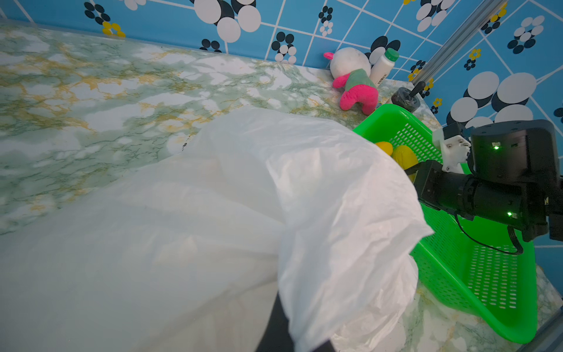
**Point (81, 117) closer than point (60, 37)?
A: Yes
B: No**
A

**From where the camera stands, is point (485, 308) or point (215, 32) closer?
A: point (215, 32)
B: point (485, 308)**
B

**Find the depth of point (140, 135).
A: 13 inches
B: 21 inches**
A

**How far does the camera sit from point (347, 54)?
A: 217 inches
B: 46 inches
C: 21 inches
D: 100 inches**
C

**distance from point (140, 135) to point (215, 32)?
A: 12 inches
B: 7 inches**
A

**How long would a straight line from point (485, 308) to point (347, 54) be?
A: 22 inches
B: 41 inches**
A

**Compute the depth of point (481, 39) in camera coordinates.
A: 46 inches
B: 7 inches
C: 13 inches
D: 24 inches**
D

